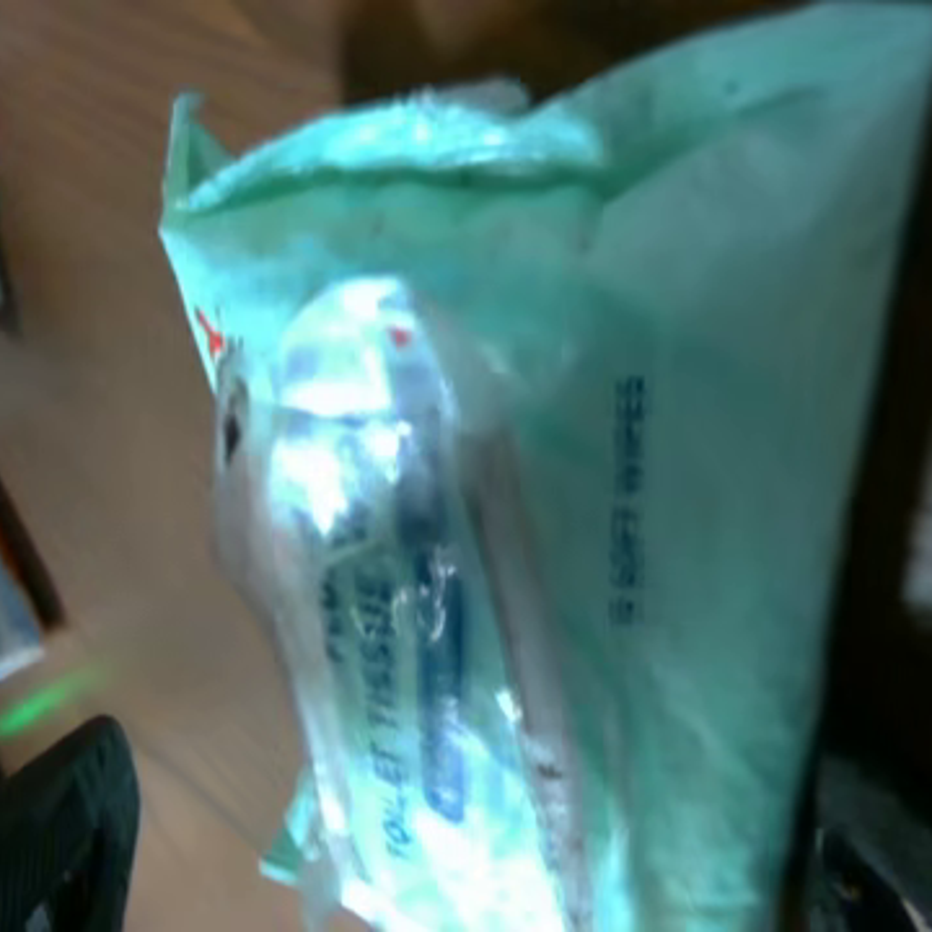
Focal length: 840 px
- how much sideways and how much vertical for the gripper to target the teal packet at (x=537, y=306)
Reply in plain English.
- Shift 0.9 centimeters to the right and 5.5 centimeters up.
